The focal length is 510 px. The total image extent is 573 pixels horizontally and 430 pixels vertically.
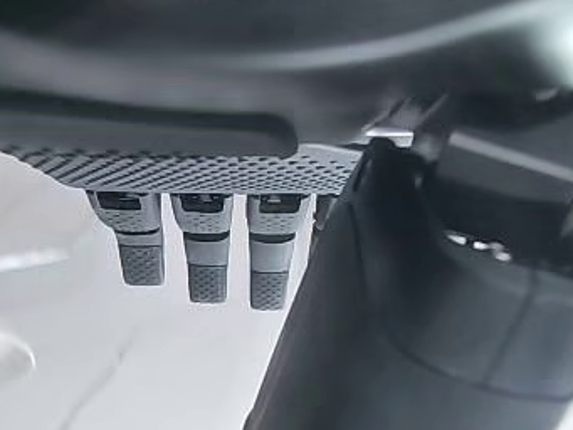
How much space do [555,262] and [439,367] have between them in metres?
0.02

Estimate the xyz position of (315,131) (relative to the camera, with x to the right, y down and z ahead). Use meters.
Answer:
(0.004, -0.011, 0.068)

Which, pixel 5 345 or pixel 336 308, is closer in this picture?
pixel 336 308

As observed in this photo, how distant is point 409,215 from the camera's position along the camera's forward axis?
0.208 ft

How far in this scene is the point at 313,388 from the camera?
2.92 inches

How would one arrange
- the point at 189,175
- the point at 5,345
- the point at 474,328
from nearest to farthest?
1. the point at 474,328
2. the point at 189,175
3. the point at 5,345

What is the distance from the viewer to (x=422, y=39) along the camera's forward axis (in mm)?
57

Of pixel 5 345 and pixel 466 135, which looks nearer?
pixel 466 135

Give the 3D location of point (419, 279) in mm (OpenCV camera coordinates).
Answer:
(16, 8, 63)

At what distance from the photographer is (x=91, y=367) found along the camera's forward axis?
770 mm

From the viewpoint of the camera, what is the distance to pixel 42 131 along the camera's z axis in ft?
0.22

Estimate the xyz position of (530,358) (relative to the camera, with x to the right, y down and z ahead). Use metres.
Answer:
(0.029, 0.017, 0.061)

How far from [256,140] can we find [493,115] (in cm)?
2.9

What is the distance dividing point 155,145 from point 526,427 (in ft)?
0.20

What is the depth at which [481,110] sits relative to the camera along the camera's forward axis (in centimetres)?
6.4

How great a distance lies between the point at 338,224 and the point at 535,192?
24 millimetres

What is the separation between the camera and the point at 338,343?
2.82 inches

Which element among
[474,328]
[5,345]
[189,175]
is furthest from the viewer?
[5,345]

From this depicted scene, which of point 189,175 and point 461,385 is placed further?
point 189,175

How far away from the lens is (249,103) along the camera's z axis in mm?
62

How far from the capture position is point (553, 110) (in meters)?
0.06

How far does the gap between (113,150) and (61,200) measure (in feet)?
3.06
